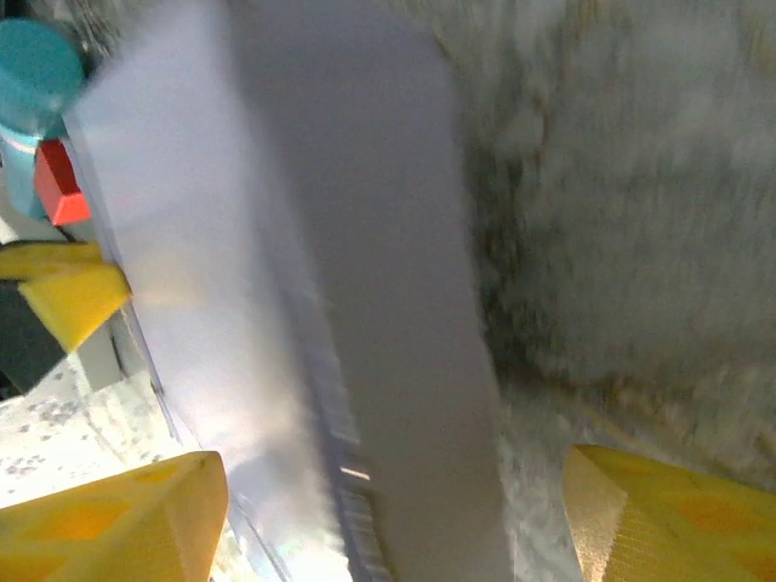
Should you shift left or right to be lined up with the small red block @ (61, 194)?

left

Along the approach axis only, how far from the fingertips to the small red block @ (61, 194) (centimeters)?

17.7 cm

